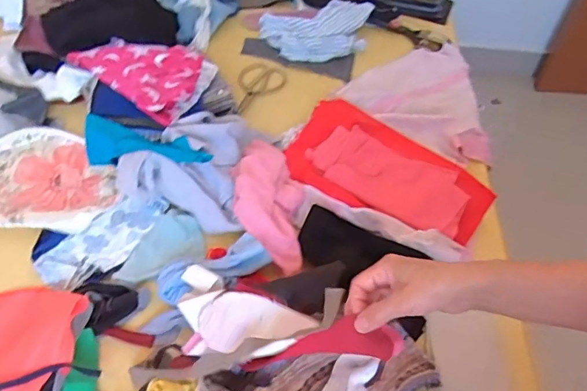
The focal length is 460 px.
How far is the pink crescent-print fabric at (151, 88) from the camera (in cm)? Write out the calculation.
Opposite edges: (69, 53), (173, 122)
Actual size ≈ 21.6 cm
Size in pixels = sqrt((173 - 69)^2 + (122 - 53)^2) = 125 px
Depth = focal length * actual size / size in pixels = 460 * 21.6 / 125 = 79.5 cm
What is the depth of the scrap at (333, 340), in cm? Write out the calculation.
Opposite edges: (247, 362), (399, 352)
Actual size ≈ 15.8 cm
Size in pixels = sqrt((399 - 247)^2 + (362 - 352)^2) = 152 px
Depth = focal length * actual size / size in pixels = 460 * 15.8 / 152 = 47.8 cm
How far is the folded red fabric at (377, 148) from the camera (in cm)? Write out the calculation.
Opposite edges: (301, 129), (476, 229)
Actual size ≈ 34.1 cm
Size in pixels = sqrt((476 - 301)^2 + (229 - 129)^2) = 202 px
Depth = focal length * actual size / size in pixels = 460 * 34.1 / 202 = 77.7 cm
